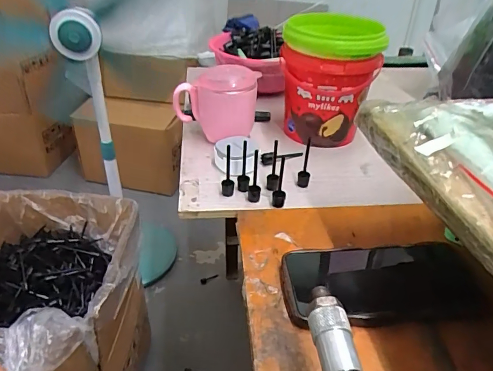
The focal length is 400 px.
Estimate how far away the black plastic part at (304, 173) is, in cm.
48.3
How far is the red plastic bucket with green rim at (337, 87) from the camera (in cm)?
57.1
